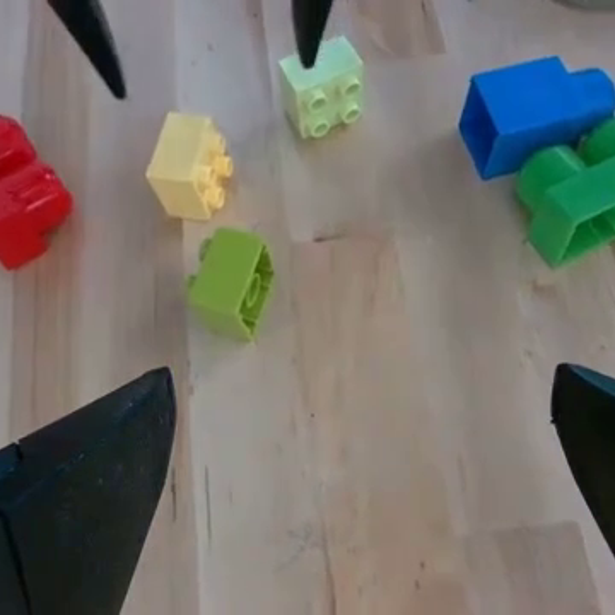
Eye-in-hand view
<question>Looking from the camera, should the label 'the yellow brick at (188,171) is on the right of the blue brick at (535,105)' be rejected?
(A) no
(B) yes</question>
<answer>(B) yes</answer>
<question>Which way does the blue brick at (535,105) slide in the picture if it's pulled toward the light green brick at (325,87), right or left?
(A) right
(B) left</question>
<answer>(B) left</answer>
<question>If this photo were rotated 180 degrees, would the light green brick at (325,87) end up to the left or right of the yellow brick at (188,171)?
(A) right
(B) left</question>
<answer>(B) left</answer>
